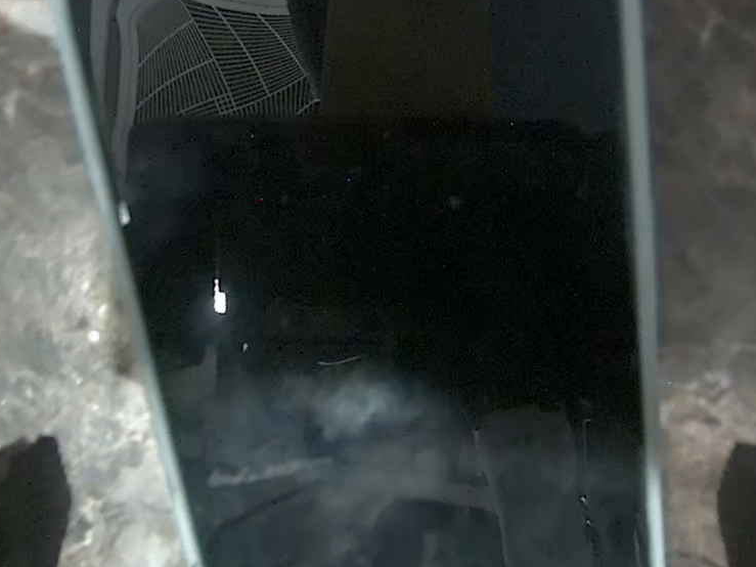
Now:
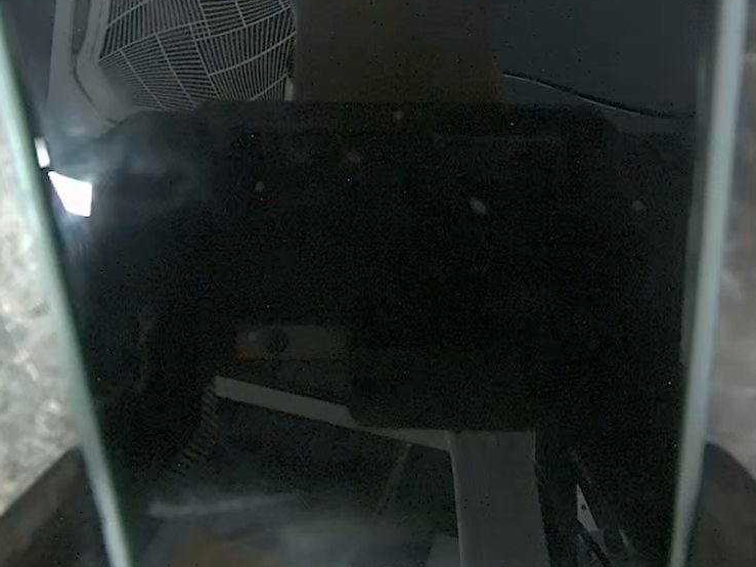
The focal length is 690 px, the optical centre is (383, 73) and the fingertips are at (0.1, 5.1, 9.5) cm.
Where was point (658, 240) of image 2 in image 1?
[599, 217]
